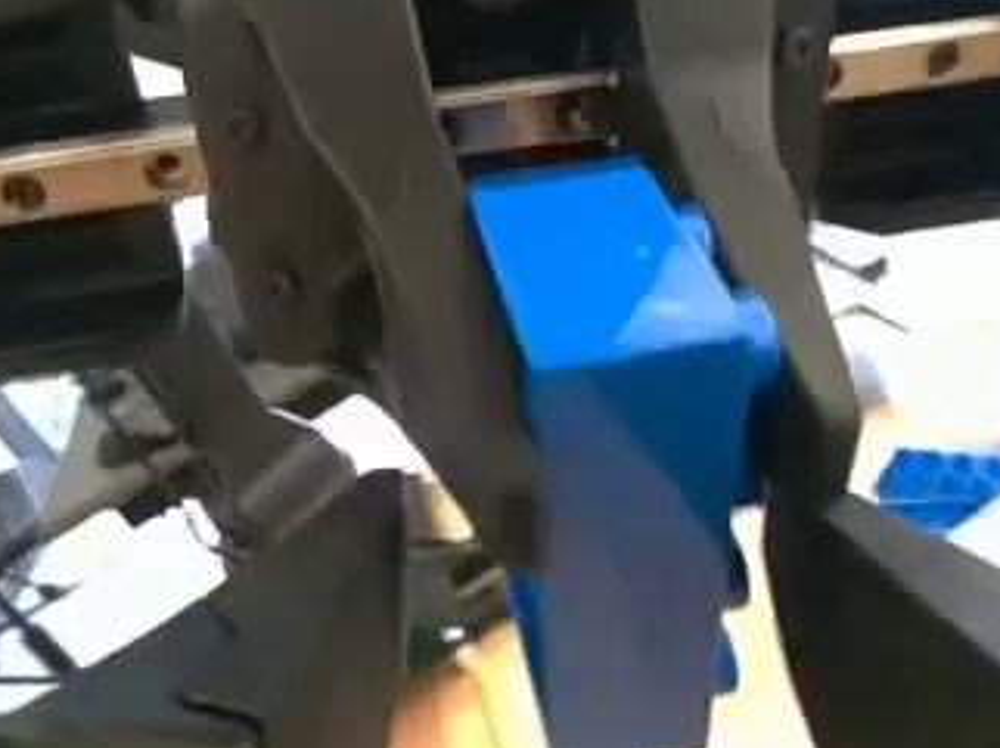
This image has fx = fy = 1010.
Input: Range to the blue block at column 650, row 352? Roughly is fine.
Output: Approx. 9 cm
